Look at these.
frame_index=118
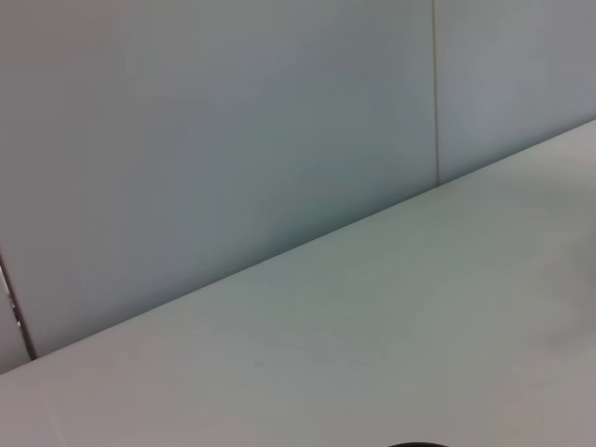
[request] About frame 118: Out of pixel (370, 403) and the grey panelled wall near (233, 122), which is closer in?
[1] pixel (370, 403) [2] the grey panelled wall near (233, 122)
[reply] 1
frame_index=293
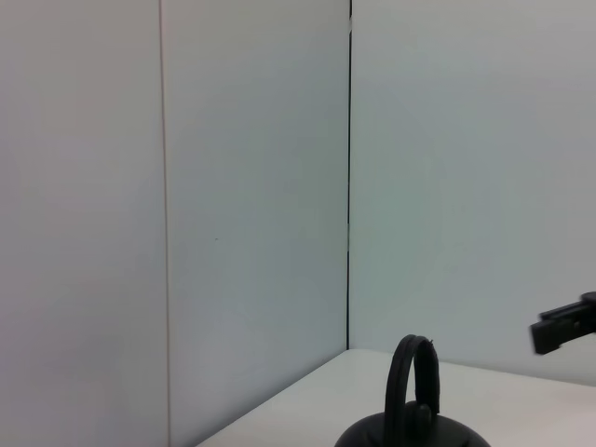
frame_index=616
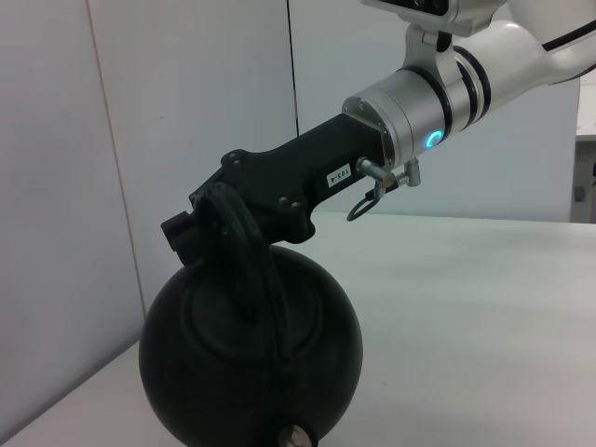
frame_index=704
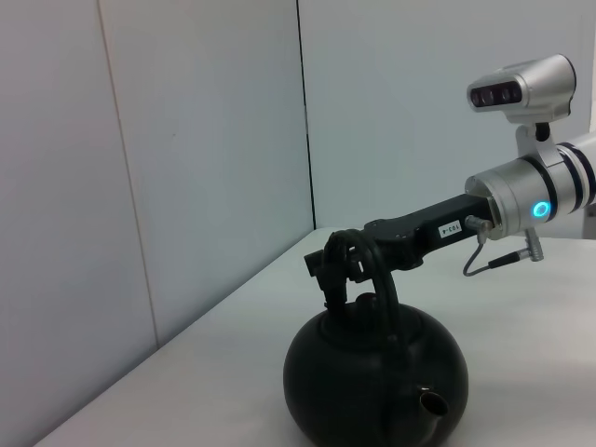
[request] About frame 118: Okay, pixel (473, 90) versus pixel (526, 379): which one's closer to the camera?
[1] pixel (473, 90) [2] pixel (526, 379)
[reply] 2
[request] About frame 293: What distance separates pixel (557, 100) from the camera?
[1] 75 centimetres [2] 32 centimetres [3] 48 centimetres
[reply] 1
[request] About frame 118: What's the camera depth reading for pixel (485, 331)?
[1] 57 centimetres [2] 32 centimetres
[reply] 2
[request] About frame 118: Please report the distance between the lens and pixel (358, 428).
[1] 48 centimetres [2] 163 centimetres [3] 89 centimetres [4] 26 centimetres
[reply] 4
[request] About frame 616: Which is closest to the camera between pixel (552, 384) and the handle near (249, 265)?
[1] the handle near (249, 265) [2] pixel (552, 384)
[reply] 1
